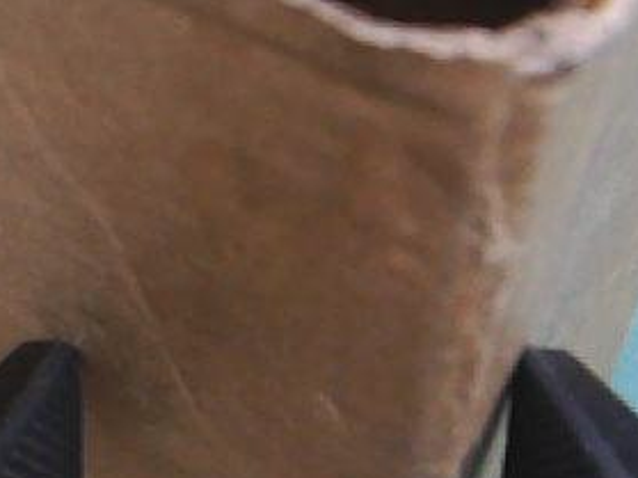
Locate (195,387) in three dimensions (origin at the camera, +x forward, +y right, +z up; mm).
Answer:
(115, -12, -15)

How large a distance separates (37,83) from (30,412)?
0.096 ft

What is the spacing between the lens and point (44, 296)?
0.120 metres

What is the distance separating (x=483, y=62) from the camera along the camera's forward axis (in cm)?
7.3

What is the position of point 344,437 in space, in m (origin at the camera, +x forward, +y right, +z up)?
(0.107, 0.002, -0.018)

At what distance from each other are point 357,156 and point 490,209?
1.0 centimetres

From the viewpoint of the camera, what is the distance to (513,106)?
7.5cm

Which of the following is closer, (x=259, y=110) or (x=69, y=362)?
(x=259, y=110)

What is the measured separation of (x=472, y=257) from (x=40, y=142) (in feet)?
0.136

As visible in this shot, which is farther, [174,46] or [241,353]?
[241,353]

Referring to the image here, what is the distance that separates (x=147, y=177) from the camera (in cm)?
9.6

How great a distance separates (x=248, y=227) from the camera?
0.308 feet

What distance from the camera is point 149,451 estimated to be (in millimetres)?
130

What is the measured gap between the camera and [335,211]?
87mm

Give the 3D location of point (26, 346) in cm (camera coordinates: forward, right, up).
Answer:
(11.6, -3.0, -1.1)

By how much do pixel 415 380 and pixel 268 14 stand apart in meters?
0.035

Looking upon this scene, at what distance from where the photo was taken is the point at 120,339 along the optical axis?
0.117 metres

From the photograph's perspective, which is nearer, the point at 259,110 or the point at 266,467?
the point at 259,110

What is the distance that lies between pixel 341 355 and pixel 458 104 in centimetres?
3.1

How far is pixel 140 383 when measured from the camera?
0.121 metres
